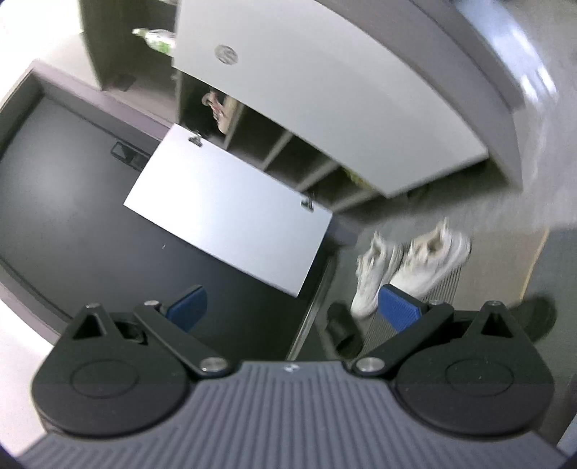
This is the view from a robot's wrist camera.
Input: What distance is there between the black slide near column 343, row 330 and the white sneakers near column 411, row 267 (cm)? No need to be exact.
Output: About 34 cm apart.
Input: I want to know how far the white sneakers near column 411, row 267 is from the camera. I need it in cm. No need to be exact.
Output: It's roughly 68 cm from the lens.
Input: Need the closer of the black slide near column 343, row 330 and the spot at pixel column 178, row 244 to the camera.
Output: The black slide near column 343, row 330 is closer.
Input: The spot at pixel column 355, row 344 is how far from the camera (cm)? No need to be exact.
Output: I'd say 81 cm.
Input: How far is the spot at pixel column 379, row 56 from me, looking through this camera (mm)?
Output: It's roughly 395 mm from the lens.
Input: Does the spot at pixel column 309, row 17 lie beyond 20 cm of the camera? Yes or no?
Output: yes
